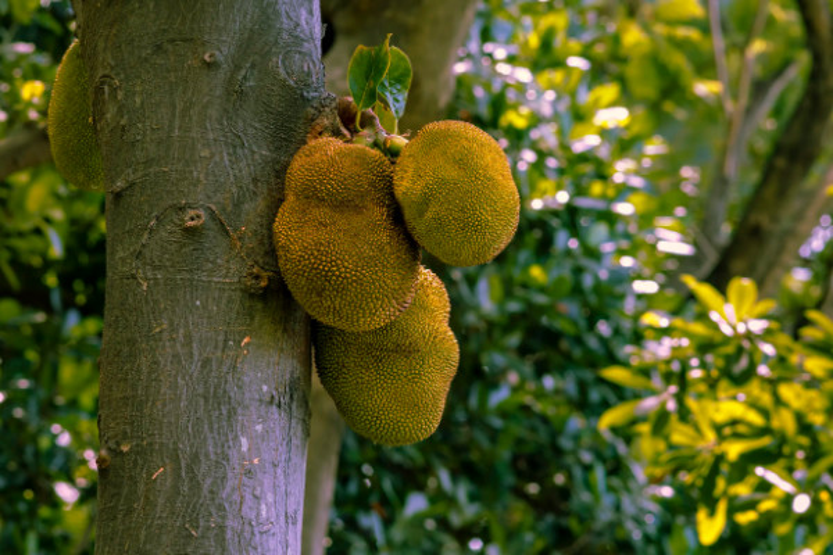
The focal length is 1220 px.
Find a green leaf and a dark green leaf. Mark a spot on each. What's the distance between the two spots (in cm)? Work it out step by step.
Green leaf: at (368, 72), depth ≈ 177.4 cm
Dark green leaf: at (396, 83), depth ≈ 183.8 cm
Gap across the image ≈ 4.0 cm
Depth gap = 183.8 − 177.4 = 6.4 cm
Straight-line distance = √(gap across the image² + depth gap²) = √(4.0² + 6.4²) = 7.5 cm
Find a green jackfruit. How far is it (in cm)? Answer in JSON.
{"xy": [345, 237], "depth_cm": 164.6}
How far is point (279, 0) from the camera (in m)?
1.66
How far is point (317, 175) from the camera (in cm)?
159.6
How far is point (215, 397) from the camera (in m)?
1.49
